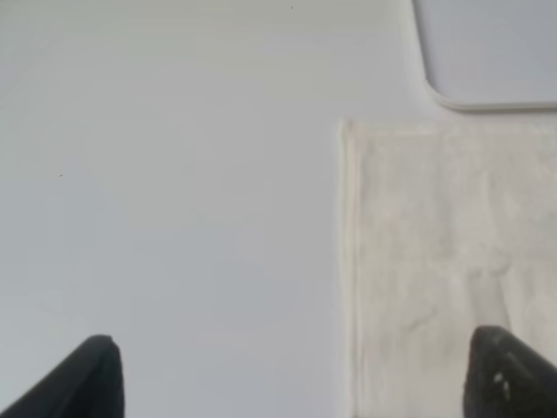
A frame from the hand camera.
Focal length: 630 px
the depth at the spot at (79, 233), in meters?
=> 0.419 meters.
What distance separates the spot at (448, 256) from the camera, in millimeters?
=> 403 millimeters.
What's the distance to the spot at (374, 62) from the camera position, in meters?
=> 0.525 meters.
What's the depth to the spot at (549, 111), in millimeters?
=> 485 millimeters.
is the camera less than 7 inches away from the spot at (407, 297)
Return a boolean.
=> False
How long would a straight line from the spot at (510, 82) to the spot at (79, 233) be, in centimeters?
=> 34.5 centimeters.
